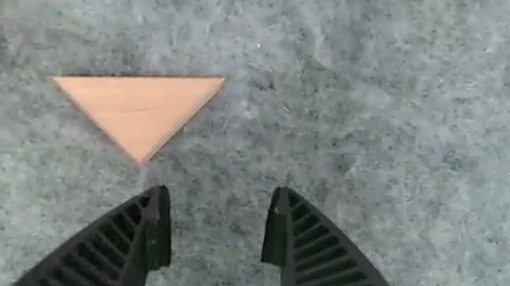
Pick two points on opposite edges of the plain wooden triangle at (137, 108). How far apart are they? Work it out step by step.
Actual size ≈ 2.4 cm
Edges: (137, 161), (138, 77)
Apparent size = √((138 − 137)² + (161 − 77)²) = 84 px
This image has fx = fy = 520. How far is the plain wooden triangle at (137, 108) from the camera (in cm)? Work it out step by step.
Distance = focal length × actual size / apparent size = 520 × 2.4 / 84 = 14.9 cm
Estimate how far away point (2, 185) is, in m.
0.14
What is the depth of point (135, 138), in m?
0.14
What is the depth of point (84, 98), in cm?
14.5
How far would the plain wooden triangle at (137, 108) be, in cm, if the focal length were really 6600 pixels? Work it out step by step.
Distance = focal length × actual size / apparent size = 6600 × 2.4 / 84 = 188.6 cm
